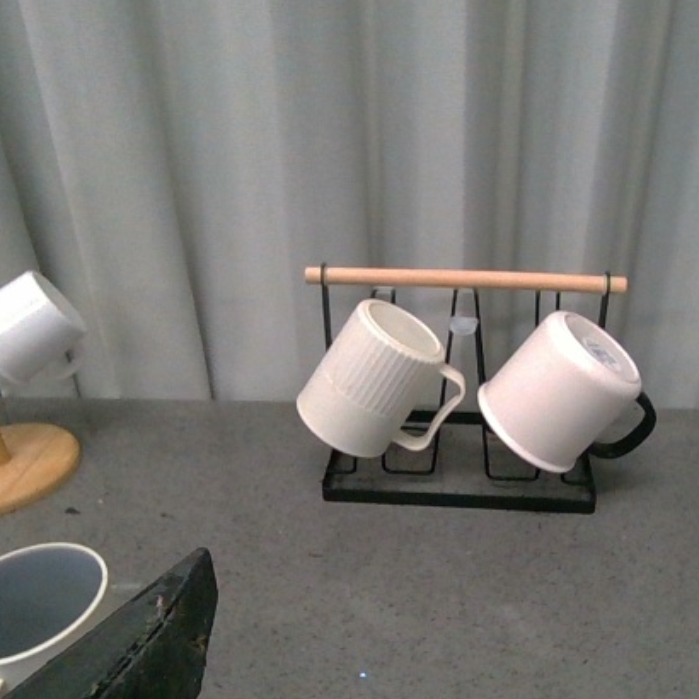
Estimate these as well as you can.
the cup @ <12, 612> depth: 15 in
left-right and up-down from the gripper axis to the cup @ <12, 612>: 9 in to the left / 8 in down
